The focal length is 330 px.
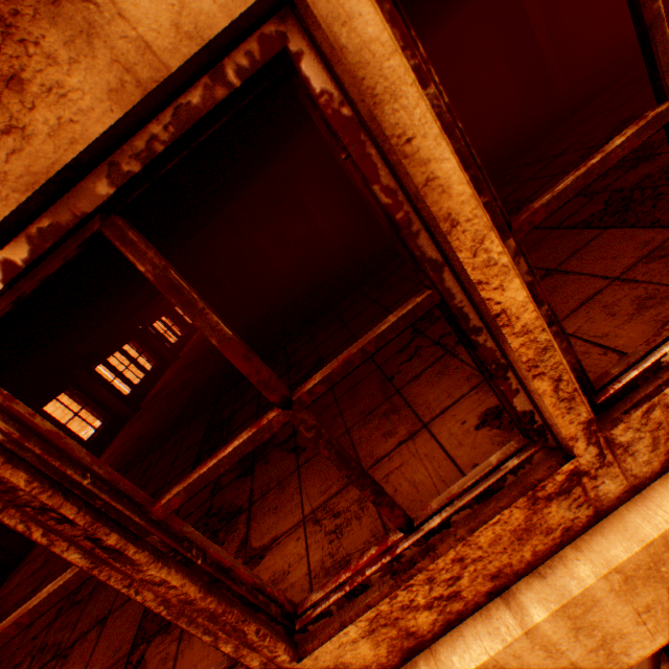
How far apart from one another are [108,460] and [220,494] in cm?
660

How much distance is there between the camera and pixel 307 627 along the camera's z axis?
128 centimetres

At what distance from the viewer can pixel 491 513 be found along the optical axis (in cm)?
121

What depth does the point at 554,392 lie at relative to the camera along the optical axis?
3.57ft

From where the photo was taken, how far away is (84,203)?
30.0 inches

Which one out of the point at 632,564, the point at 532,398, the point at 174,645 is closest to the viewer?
the point at 532,398

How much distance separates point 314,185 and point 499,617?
26.3 feet

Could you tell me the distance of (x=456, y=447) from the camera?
2076mm

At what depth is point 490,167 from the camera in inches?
263

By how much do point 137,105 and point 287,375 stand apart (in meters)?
4.35

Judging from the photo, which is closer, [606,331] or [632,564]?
[632,564]

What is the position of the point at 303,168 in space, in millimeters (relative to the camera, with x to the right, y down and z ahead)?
(-704, -3781, 7633)

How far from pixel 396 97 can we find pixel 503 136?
9.42 meters

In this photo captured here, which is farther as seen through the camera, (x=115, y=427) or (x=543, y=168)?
(x=115, y=427)

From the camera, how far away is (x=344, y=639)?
4.10 feet

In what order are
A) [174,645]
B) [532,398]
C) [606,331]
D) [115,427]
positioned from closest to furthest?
1. [532,398]
2. [606,331]
3. [174,645]
4. [115,427]

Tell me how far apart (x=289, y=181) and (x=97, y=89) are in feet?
25.1

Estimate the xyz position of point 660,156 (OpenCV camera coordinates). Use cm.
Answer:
(306, -168, 315)

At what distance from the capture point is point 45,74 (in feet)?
2.12

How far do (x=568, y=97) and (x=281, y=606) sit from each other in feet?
32.3

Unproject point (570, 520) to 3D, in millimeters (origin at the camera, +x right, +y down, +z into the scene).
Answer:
(901, 709, 1278)

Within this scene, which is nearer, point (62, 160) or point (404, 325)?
point (62, 160)

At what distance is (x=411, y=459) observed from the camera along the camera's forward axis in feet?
7.32
